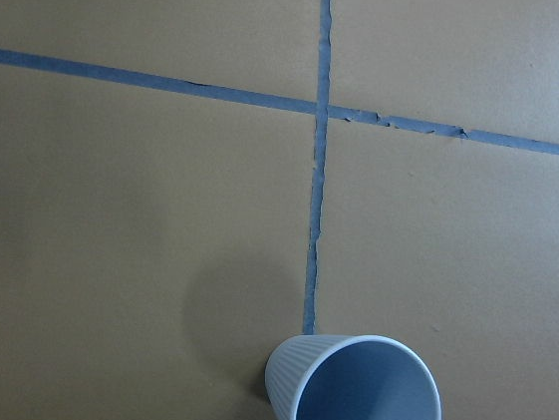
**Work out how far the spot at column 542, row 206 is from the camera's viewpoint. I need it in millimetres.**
Roughly 409 mm.

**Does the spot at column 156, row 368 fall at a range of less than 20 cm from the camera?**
No.

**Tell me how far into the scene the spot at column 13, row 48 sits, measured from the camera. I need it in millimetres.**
Looks like 310 mm.

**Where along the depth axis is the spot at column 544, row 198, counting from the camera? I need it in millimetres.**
It's 410 mm away.

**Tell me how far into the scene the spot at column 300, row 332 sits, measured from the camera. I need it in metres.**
About 0.337 m.

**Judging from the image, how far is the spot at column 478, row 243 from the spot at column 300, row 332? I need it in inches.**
Around 6.7 in.

